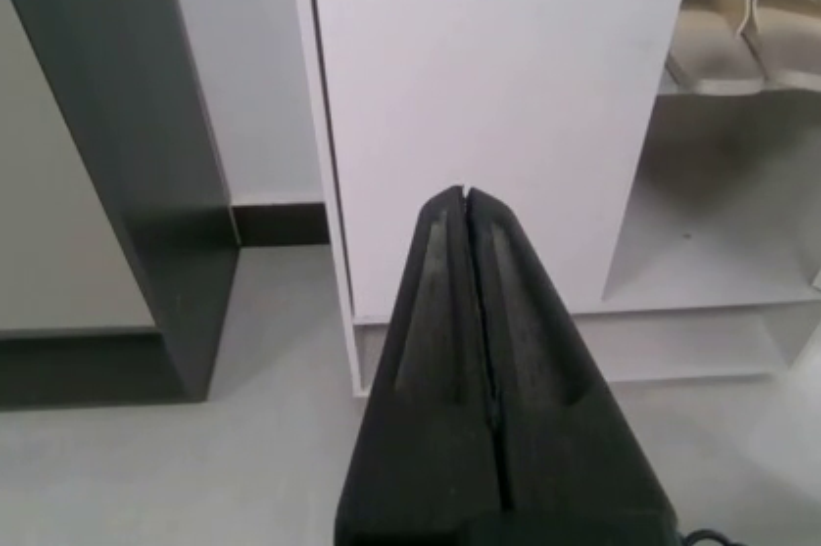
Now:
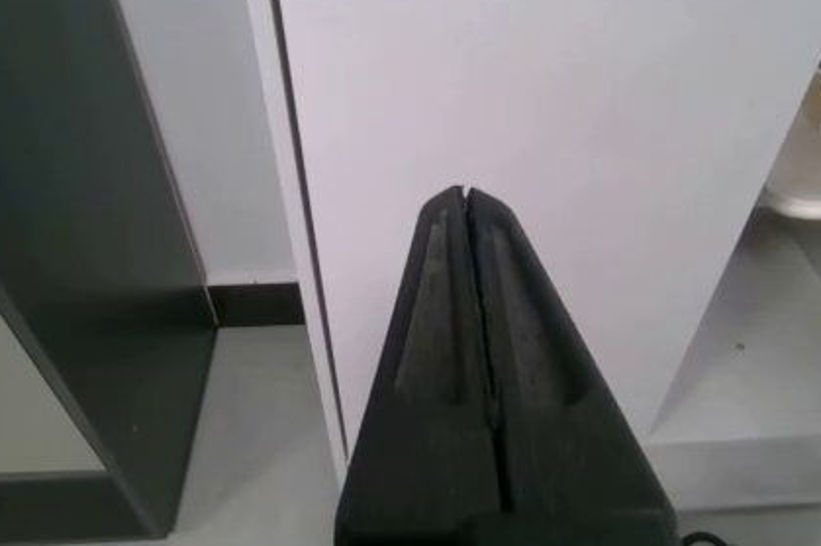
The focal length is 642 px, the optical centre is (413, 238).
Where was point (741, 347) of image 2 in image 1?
[687, 237]
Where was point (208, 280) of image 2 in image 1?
[232, 201]
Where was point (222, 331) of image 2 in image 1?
[243, 251]
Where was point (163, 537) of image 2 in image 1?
[201, 401]
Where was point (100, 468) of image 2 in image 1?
[151, 327]
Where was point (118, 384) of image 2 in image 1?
[164, 259]
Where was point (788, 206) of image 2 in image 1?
[700, 87]
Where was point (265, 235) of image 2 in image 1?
[282, 159]
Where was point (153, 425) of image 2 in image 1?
[191, 305]
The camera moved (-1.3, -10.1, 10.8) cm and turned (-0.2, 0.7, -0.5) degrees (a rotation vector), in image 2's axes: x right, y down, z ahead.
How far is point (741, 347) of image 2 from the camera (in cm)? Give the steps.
Match in image 1: (687, 237)
Lens distortion: small
Corrected for the turn = (687, 237) rotated by (0.2, -0.7, 0.5) degrees = (678, 237)
Shift in y = 237 - 347 = -110 px
Pixels from centre = 237 - 238 = -1 px
Depth = (focal length * move down - pixels from centre * move ahead) / shift = (642 * (-10.1) - (-1) * 10.8) / (-110) = (-6484.2 - (-10.8)) / (-110) = -6473.4 / (-110) = 58.8 cm
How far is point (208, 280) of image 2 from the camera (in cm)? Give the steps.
Match in image 1: (232, 201)
Lens distortion: small
Corrected for the turn = (232, 201) rotated by (0.2, -0.7, 0.5) degrees = (224, 197)
Shift in y = 197 - 280 = -83 px
Pixels from centre = 197 - 238 = -41 px
Depth = (focal length * move down - pixels from centre * move ahead) / shift = (642 * (-10.1) - (-41) * 10.8) / (-83) = (-6484.2 - (-442.8)) / (-83) = -6041.4 / (-83) = 72.8 cm
